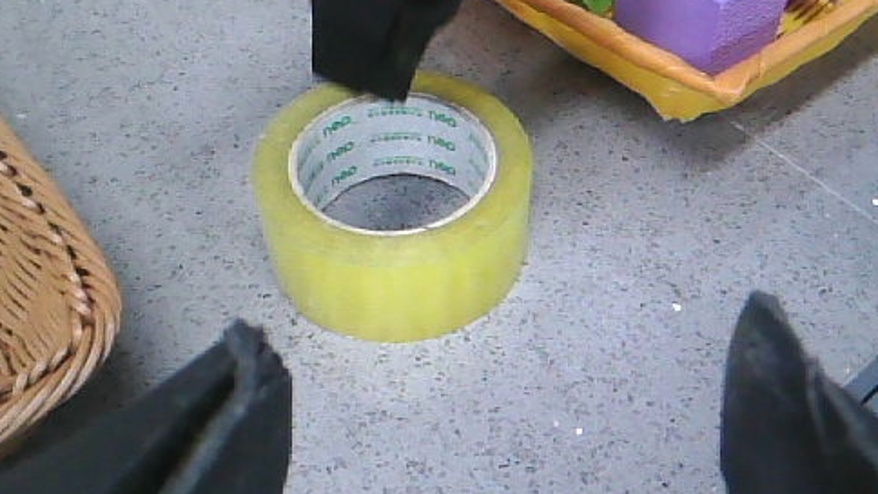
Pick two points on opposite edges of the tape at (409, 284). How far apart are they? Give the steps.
Real size ≈ 10.1 cm
Opposite edges: (264, 226), (530, 192)
Size in pixels = √((530 - 264)² + (226 - 192)²) = 268 px
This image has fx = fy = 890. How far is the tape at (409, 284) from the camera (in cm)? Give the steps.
Distance = focal length · real size / size in pixels = 890 · 10.1 / 268 = 33.5 cm
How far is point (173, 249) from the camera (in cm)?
37.8
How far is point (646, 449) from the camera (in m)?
0.325
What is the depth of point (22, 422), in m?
0.252
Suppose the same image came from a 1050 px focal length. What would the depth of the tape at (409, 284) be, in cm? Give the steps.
Distance = focal length · real size / size in pixels = 1050 · 10.1 / 268 = 39.6 cm
